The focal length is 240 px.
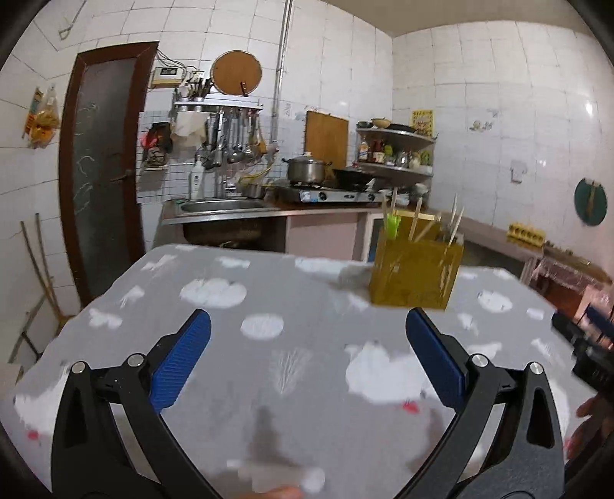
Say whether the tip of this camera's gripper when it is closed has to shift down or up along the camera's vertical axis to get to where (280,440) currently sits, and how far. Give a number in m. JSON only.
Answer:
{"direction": "down", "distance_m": 0.144}

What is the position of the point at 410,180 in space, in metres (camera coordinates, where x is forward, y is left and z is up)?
(2.101, -1.010, 0.629)

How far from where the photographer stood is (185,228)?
3.494 feet

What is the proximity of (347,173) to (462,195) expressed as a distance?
1067 millimetres

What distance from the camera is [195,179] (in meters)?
1.345

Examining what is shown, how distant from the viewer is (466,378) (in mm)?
55

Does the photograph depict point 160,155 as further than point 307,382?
Yes

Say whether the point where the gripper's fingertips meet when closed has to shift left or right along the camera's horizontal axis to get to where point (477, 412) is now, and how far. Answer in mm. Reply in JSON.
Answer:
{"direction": "right", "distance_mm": 47}

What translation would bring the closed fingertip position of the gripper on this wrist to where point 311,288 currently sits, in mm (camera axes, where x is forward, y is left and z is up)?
(318, -8, -49)

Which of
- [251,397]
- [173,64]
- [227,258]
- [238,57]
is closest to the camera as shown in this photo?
[251,397]

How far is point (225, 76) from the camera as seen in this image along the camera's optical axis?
4.070 feet

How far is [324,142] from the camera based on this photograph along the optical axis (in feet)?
5.960

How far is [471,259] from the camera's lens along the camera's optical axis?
4.103ft

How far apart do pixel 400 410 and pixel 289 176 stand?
1.409 metres

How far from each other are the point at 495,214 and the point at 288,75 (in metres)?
1.968

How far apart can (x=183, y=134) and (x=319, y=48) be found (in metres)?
1.384

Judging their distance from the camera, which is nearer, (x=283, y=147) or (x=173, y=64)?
(x=173, y=64)

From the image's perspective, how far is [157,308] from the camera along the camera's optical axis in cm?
31.7

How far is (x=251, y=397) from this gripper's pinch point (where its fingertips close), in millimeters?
158

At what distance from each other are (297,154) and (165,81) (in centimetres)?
113.6

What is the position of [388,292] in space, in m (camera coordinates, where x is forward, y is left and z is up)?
(0.400, -0.145, -0.084)

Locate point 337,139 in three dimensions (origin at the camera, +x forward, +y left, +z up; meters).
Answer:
(1.872, -0.255, 0.895)

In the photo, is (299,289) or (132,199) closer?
(299,289)

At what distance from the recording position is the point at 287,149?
66.48 inches

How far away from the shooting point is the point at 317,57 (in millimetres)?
1543

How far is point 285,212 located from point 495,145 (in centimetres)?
176.6

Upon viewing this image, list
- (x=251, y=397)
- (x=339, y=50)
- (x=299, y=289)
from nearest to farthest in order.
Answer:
(x=251, y=397) < (x=299, y=289) < (x=339, y=50)
